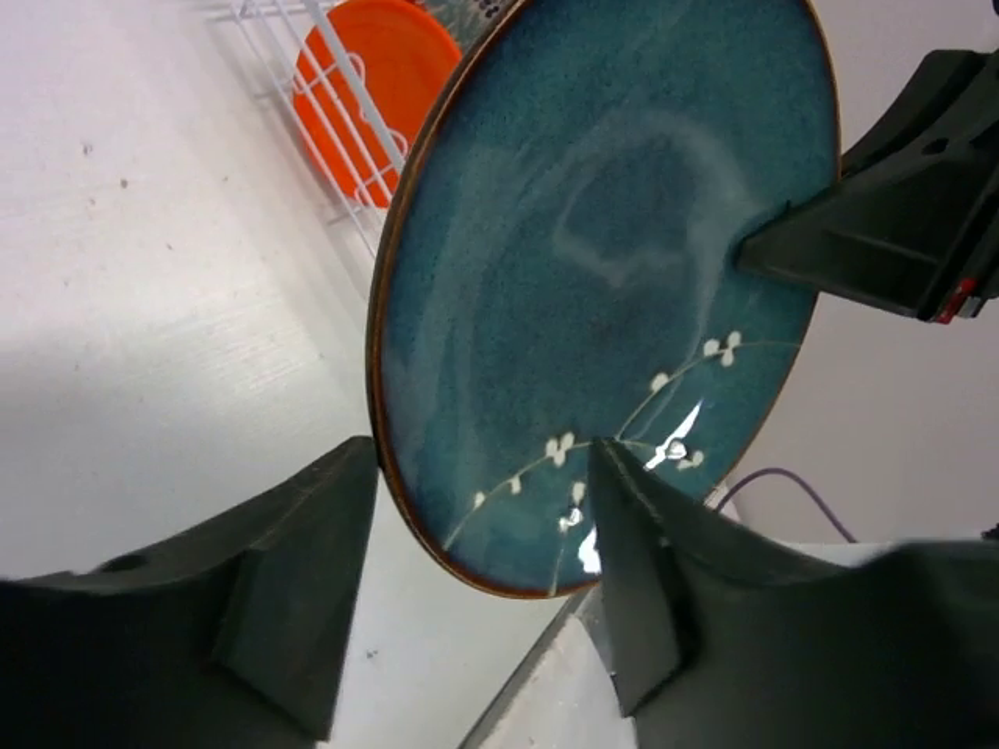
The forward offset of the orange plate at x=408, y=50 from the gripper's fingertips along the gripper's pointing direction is 38.5 centimetres.
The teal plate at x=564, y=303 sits 5.5 centimetres from the gripper's fingertips.
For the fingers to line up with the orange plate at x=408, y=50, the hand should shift 6.4 centimetres left.
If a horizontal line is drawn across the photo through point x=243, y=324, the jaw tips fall below it.
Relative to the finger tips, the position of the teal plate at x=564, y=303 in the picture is higher.
